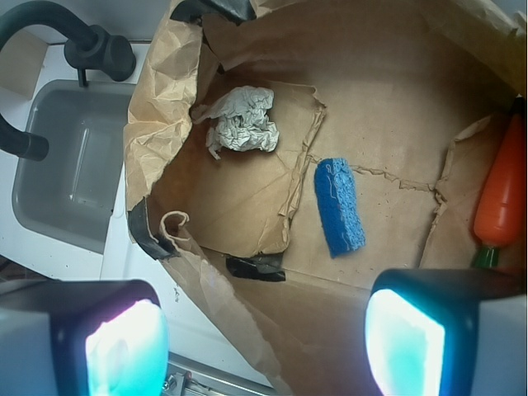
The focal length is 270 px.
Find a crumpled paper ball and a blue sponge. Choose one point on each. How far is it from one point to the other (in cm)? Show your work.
Crumpled paper ball: at (241, 120), depth ≈ 20.8 cm
Blue sponge: at (338, 205), depth ≈ 19.0 cm
Gap across the image ≈ 9.5 cm
Depth gap = 20.8 - 19.0 = 1.8 cm
Distance = √(gap across the image² + depth gap²) = √(9.5² + 1.8²) = 9.7 cm
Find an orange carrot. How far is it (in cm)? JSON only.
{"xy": [503, 194], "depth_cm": 17.0}
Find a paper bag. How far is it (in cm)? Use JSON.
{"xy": [157, 99], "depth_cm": 13.5}
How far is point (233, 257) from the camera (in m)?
0.226
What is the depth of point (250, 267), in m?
0.220
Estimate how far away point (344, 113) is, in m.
0.217
